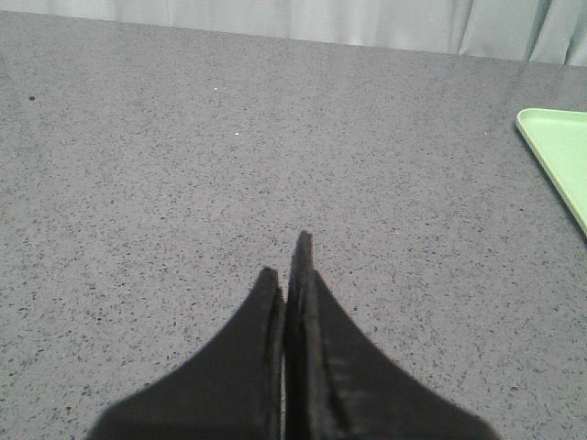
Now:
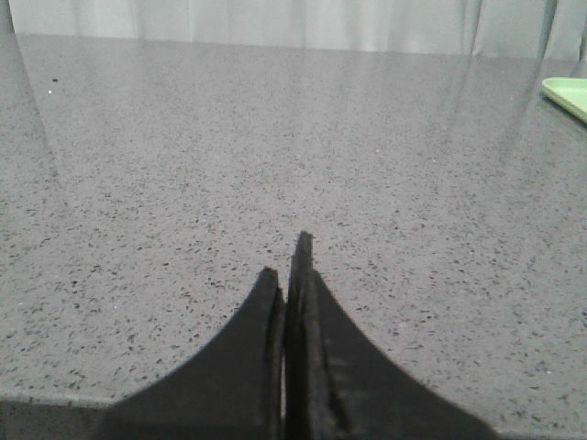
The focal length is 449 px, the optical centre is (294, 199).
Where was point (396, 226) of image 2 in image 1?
hidden
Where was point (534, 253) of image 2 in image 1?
[465, 367]
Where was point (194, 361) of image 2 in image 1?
on the gripper
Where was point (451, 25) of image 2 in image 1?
[440, 23]
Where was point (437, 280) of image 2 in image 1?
hidden
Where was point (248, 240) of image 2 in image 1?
hidden
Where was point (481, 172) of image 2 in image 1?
[436, 251]
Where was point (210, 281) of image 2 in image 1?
hidden
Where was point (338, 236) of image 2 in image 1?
hidden
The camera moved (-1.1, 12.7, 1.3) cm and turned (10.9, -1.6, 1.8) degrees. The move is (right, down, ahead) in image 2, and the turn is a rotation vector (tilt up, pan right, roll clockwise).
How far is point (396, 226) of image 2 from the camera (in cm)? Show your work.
Same point in image 1: hidden, so can't triangulate
Estimated depth ≈ 26.9 cm
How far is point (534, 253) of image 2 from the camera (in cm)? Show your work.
Same point in image 1: (465, 367)
Lens distortion: small
With the camera's turn undone = (465, 367) rotated by (-10.9, 1.6, -1.8) degrees = (504, 469)
Disparity in y = 469 − 253 = 216 px
Pixels from centre = 469 − 199 = 270 px
Depth = (focal length × move down − pixels from centre × move ahead) ÷ disparity = (449 × 12.7 − 270 × 1.3) ÷ 216 = (5702.3 − 351) ÷ 216 = 5351.3 ÷ 216 = 24.8 cm
